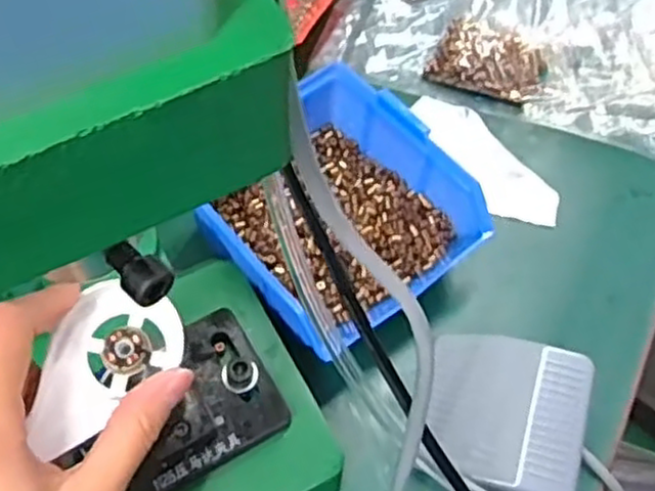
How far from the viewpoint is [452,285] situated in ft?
1.46

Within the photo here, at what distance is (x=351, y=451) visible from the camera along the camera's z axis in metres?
0.38

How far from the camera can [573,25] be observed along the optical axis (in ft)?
1.76

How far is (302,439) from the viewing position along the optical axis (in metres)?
0.35

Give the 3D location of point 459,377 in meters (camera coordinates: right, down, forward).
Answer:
(0.067, 0.068, 0.388)

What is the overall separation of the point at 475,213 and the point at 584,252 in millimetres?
89

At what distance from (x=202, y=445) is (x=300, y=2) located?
1.116 feet

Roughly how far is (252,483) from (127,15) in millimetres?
268

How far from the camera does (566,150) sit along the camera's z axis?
48.5 centimetres

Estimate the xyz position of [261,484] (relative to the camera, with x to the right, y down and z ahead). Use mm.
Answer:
(-30, 109, 341)

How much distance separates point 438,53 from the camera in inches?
20.00

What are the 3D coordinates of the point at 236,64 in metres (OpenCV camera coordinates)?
(-0.015, -0.030, 0.123)

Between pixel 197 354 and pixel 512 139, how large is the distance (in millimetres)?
254

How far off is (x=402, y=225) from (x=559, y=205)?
0.11 m

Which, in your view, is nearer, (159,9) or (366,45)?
(159,9)

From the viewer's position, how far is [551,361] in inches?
15.04

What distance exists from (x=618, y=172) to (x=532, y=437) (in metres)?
0.20

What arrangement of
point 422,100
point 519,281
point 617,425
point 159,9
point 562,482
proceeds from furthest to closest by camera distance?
point 422,100, point 519,281, point 617,425, point 562,482, point 159,9

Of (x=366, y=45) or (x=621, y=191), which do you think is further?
(x=366, y=45)

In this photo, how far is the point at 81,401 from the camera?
0.866 ft

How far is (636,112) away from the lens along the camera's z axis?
50.2cm

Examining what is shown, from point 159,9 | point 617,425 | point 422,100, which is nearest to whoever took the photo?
point 159,9
